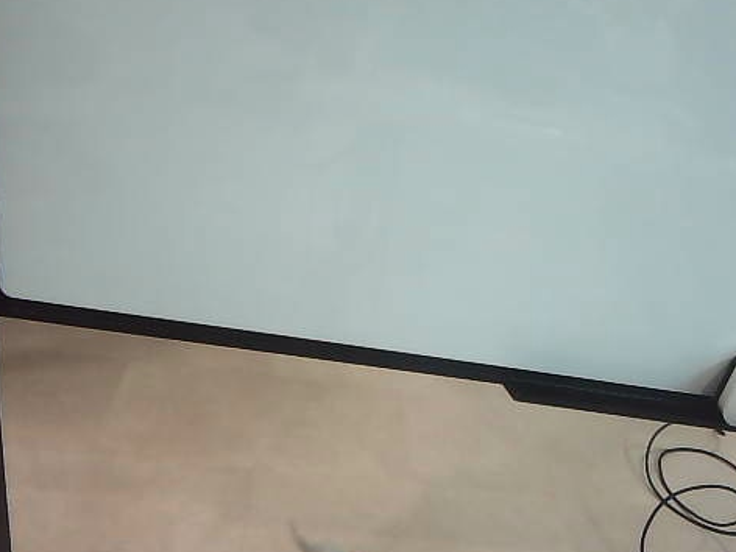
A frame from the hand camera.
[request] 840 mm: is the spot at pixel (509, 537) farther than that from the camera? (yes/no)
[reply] yes
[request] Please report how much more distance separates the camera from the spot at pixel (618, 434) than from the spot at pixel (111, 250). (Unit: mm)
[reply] roughly 1131 mm
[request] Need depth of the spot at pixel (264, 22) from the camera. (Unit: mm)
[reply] roughly 435 mm
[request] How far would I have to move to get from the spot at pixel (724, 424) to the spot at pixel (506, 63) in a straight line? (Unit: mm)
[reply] roughly 339 mm
